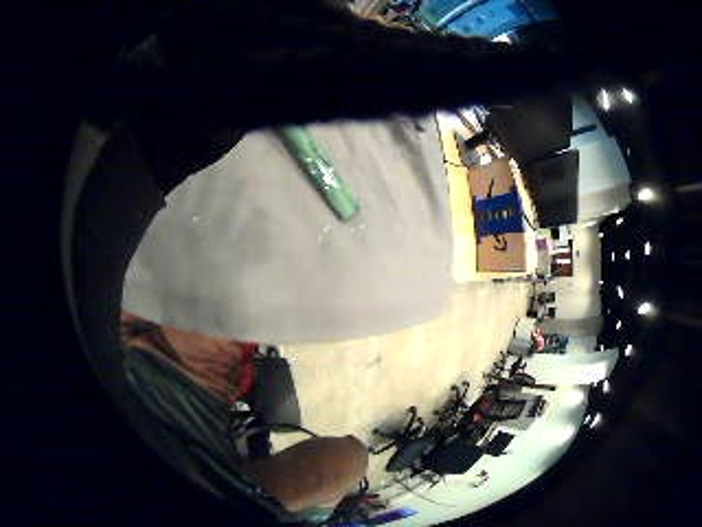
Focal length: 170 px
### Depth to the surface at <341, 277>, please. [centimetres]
22.0

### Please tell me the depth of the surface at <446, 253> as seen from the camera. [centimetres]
34.1

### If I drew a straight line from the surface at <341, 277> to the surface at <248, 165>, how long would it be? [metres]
0.183

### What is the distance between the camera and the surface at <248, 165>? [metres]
0.172

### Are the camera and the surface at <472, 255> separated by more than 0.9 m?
no

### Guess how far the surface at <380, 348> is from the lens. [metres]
0.943

